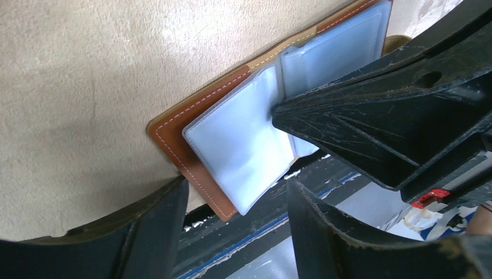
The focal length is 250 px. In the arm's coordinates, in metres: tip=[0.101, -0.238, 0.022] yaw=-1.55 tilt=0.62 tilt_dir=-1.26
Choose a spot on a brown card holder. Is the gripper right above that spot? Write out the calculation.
Brown card holder: pixel (166, 126)
Where the gripper would land: (231, 176)
Offset right in the image ≈ -0.029 m
Offset up in the image ≈ 0.044 m
Image right, in the arm's axes = (cos(yaw), sin(yaw)) = (cos(-1.55), sin(-1.55)) = (0.021, -1.000)
Image up, in the arm's axes = (-sin(yaw), cos(yaw)) = (1.000, 0.021)
Move = offset right × image right + offset up × image up = -0.029 × (0.021, -1.000) + 0.044 × (1.000, 0.021) = (0.043, 0.030) m
Goal = tip + move = (0.101, -0.238) + (0.043, 0.030) = (0.144, -0.208) m
Distance to move = √(0.043² + 0.030²) = 0.052 m
Lined up (within 0.02 m)? 0.052 ≥ 0.02, so no
